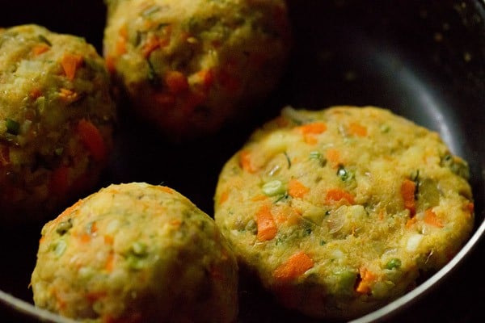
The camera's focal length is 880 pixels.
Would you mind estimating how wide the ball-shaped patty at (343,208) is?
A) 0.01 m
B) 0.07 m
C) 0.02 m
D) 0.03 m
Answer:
B
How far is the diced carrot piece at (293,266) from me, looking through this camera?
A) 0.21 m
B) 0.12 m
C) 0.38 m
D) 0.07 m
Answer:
A
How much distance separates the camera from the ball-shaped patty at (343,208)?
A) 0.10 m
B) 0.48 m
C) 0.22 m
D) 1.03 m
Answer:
C
